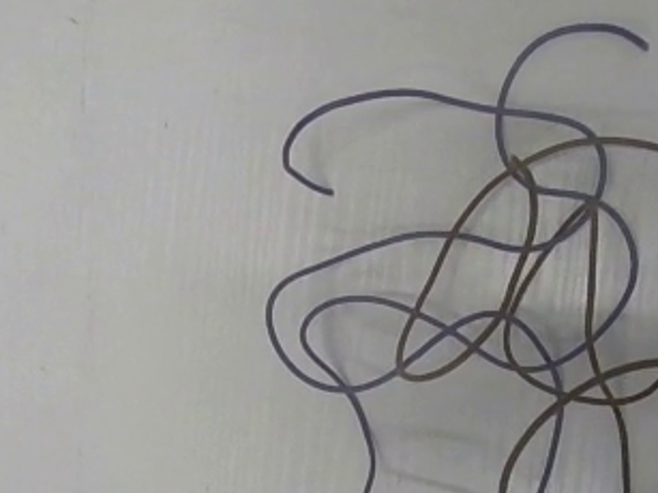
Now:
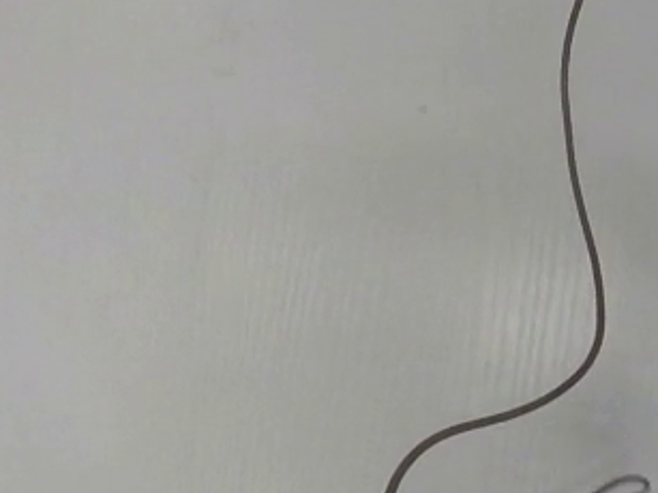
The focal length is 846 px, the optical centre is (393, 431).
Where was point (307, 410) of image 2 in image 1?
[222, 303]
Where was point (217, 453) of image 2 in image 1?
[125, 362]
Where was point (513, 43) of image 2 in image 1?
out of view
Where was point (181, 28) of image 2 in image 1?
out of view
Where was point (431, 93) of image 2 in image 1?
out of view
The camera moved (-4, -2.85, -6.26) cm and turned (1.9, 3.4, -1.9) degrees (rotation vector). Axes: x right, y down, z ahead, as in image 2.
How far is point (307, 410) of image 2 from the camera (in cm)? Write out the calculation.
In image 1: (222, 303)
Lens distortion: small
Corrected for the turn = (222, 303) rotated by (-1.9, -3.4, 1.9) degrees = (174, 324)
Disparity in x = 174 - 307 = -133 px
Pixels from centre = 174 - 393 = -219 px
Depth = (focal length × move right - pixels from centre × move ahead) / disparity = (846 × (-4) - (-219) × (-6.26)) / (-133) = (-3384 - 1370.94) / (-133) = -4754.94 / (-133) = 35.8 cm
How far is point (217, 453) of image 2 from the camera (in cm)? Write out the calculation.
In image 1: (125, 362)
Lens distortion: small
Corrected for the turn = (125, 362) rotated by (-1.9, -3.4, 1.9) degrees = (71, 379)
Disparity in x = 71 - 217 = -146 px
Pixels from centre = 71 - 393 = -322 px
Depth = (focal length × move right - pixels from centre × move ahead) / disparity = (846 × (-4) - (-322) × (-6.26)) / (-146) = (-3384 - 2015.72) / (-146) = -5399.72 / (-146) = 37.0 cm
